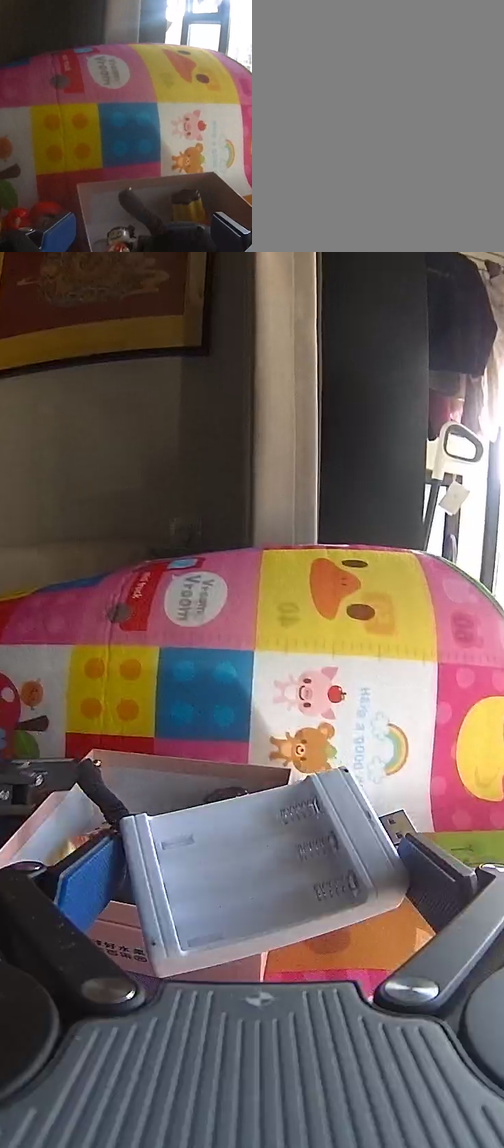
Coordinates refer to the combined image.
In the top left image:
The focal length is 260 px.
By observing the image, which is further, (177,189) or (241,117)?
(241,117)

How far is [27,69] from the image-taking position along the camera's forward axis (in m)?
0.398

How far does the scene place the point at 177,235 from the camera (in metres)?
0.232

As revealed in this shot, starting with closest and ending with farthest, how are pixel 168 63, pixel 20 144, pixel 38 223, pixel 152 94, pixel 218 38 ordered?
pixel 38 223 < pixel 20 144 < pixel 152 94 < pixel 168 63 < pixel 218 38

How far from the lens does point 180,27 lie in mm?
3171

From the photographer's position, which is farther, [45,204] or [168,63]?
[168,63]

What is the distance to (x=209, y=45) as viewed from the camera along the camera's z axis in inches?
107.98

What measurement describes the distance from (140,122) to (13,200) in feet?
0.741

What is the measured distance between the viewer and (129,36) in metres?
0.660

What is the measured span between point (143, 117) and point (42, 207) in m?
0.211

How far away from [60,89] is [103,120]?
0.264 ft

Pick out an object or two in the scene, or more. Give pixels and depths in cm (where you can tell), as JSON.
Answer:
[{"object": "colourful play mat", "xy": [127, 138], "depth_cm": 40.4}, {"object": "open pink box", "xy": [85, 201]}, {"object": "black plush", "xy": [176, 247], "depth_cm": 22.6}]

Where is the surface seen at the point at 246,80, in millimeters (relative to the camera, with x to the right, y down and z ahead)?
(273, -109, 550)

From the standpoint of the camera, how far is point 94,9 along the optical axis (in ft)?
2.131

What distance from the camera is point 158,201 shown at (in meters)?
0.345

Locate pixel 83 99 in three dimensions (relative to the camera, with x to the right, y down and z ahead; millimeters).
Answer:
(-64, -41, 391)

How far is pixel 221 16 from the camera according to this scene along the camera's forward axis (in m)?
2.461

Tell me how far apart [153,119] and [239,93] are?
22.5 cm
